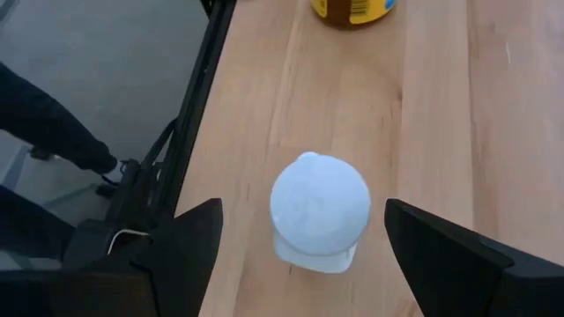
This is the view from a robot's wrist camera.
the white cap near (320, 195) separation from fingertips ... 8 mm
